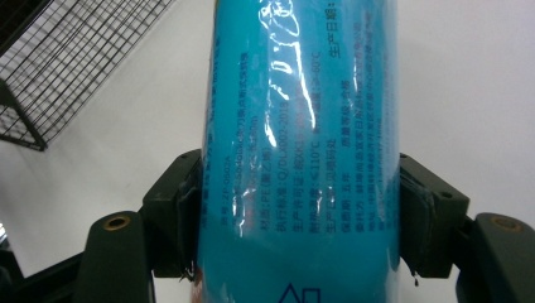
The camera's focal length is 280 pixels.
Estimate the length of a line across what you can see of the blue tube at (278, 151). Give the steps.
Real span ≈ 5.2 cm
Edges: (203, 151), (398, 151)
Span in pixels = 398 − 203 = 195 px
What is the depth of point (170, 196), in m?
0.07
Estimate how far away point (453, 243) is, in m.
0.07
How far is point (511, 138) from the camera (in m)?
0.16
